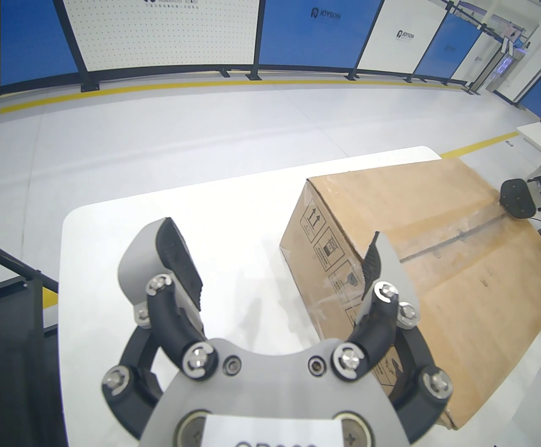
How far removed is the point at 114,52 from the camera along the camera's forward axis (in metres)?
1.466

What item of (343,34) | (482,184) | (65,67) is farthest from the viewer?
(343,34)

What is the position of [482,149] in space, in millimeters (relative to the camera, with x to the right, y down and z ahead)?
(2696, -975, 2419)

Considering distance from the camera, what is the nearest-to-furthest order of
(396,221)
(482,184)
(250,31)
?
(396,221) < (482,184) < (250,31)

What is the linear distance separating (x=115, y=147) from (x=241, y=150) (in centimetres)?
81.6

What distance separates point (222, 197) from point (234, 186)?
0.040 metres

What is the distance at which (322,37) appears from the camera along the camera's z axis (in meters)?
2.139

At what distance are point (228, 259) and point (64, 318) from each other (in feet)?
0.734

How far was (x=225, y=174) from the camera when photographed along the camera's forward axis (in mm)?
1300

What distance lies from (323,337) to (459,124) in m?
3.904

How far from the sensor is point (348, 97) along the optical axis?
7.755 ft

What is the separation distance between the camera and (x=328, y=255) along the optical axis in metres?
0.215

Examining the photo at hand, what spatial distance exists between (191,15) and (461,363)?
2405 millimetres

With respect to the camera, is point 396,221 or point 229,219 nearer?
point 396,221

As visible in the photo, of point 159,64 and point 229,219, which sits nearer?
point 229,219

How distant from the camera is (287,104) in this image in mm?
1967

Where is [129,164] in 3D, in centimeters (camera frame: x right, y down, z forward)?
(-89.2, -36.7, 119.8)

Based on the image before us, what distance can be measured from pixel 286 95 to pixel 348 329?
7.742 ft

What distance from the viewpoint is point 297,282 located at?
31.1 centimetres

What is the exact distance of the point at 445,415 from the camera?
12.3cm

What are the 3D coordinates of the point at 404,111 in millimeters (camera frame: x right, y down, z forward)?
(1638, -1432, 2483)

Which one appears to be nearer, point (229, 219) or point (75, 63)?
point (229, 219)

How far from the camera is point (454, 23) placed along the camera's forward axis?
2.677 metres
